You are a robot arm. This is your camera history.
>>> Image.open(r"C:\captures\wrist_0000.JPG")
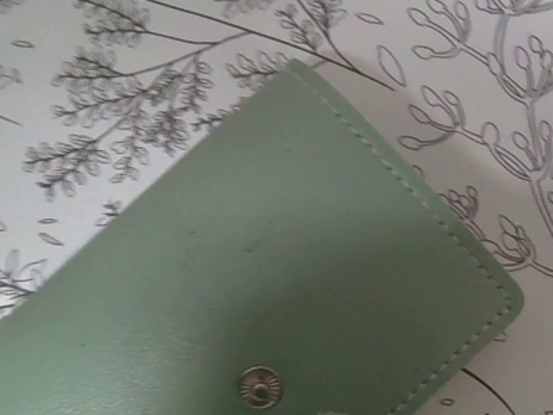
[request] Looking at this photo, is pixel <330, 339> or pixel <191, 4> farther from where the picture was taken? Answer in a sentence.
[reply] My answer is pixel <191, 4>.
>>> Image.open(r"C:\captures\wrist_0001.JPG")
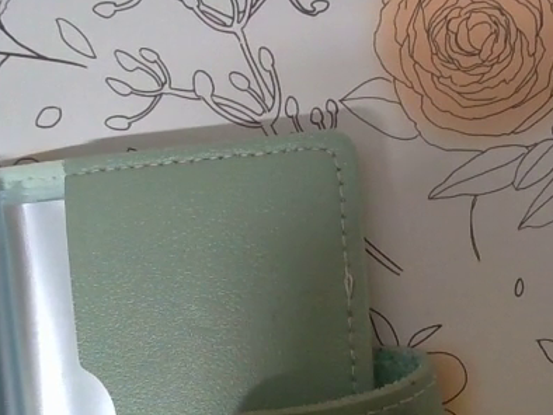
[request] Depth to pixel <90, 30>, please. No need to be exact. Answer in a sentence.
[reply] The camera is 12 centimetres from pixel <90, 30>.
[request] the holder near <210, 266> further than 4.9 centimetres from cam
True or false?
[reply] true
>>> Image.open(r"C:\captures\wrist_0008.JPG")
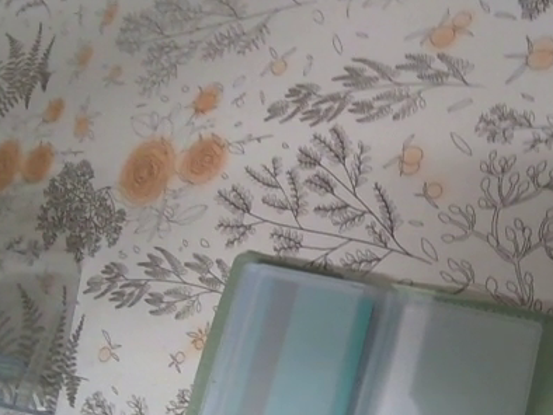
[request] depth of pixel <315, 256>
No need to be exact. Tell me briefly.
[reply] Somewhere near 25 centimetres.
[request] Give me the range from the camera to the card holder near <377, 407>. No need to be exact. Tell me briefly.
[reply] Depth: 20 centimetres.
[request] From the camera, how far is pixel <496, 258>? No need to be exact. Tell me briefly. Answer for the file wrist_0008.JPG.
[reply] Estimated at 20 centimetres.
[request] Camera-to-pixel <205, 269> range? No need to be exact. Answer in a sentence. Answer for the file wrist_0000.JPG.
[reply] Pixel <205, 269> sits about 11 centimetres away.
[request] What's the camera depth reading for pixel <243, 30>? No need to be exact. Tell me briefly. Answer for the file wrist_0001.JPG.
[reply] About 11 centimetres from the camera.
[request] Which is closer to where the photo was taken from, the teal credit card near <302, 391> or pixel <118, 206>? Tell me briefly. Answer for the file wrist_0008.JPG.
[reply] The teal credit card near <302, 391>, it seems.
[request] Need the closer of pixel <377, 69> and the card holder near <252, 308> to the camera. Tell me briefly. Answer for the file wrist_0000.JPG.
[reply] The card holder near <252, 308>, it seems.
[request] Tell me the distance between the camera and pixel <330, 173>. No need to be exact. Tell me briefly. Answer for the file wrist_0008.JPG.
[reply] Estimated at 26 centimetres.
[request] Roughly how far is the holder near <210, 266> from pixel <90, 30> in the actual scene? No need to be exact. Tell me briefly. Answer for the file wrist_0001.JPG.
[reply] About 6 centimetres apart.
